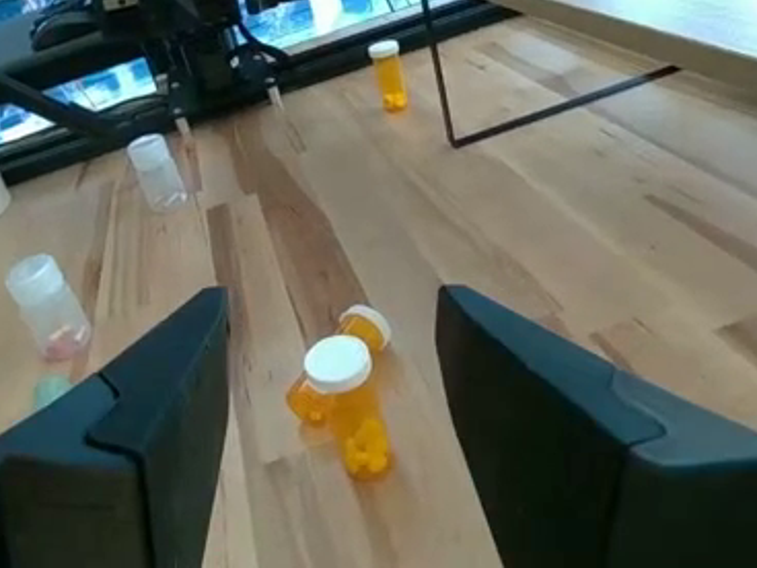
What distance separates the orange bottle at (x=338, y=361) from the camera?
about 10.5 in
Estimate the orange bottle at (x=338, y=361)'s real width, not how big it looks in the image.
about 0.9 in
